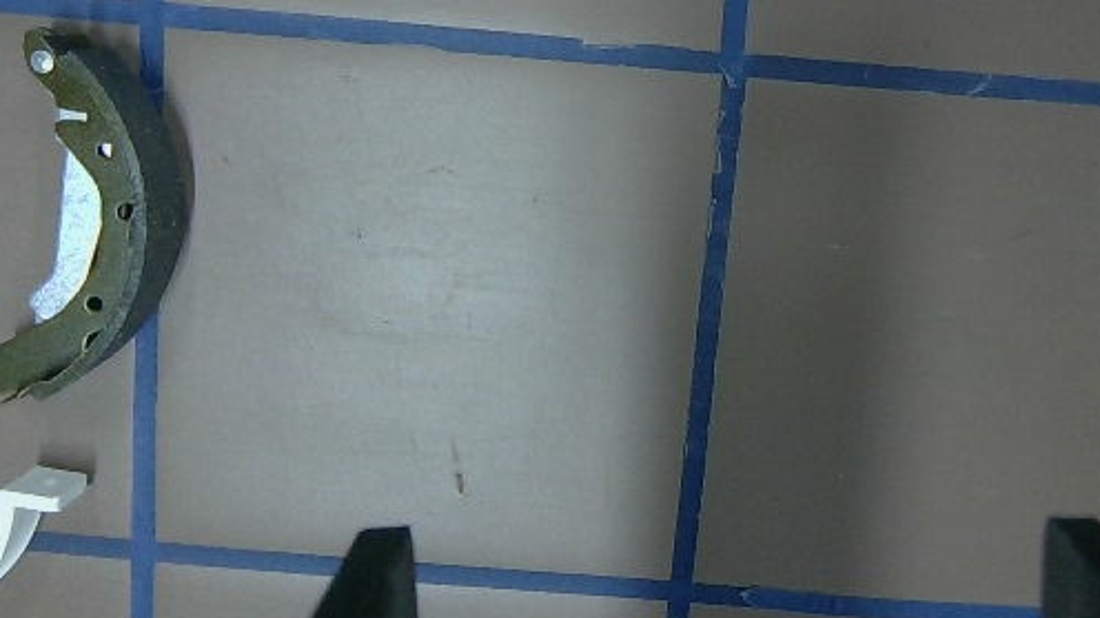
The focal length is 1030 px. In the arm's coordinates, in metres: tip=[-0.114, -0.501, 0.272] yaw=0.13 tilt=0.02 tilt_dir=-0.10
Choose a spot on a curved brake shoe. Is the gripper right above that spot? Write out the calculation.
Curved brake shoe: pixel (120, 200)
Spot straight below the gripper: (665, 235)
Gap right in the image: about -0.220 m
Gap up in the image: about 0.023 m
Image right, in the arm's axes = (cos(yaw), sin(yaw)) = (cos(0.13), sin(0.13)) = (0.992, 0.130)
Image up, in the arm's axes = (-sin(yaw), cos(yaw)) = (-0.130, 0.992)
Move = gap right * image right + gap up * image up = -0.220 * (0.992, 0.130) + 0.023 * (-0.130, 0.992) = (-0.221, -0.006) m
New position = tip + move = (-0.114, -0.501) + (-0.221, -0.006) = (-0.335, -0.507) m
Distance to move = sqrt((-0.221)^2 + (-0.006)^2) = 0.221 m
Lined up (within 0.02 m)? 0.221 >= 0.02, so no
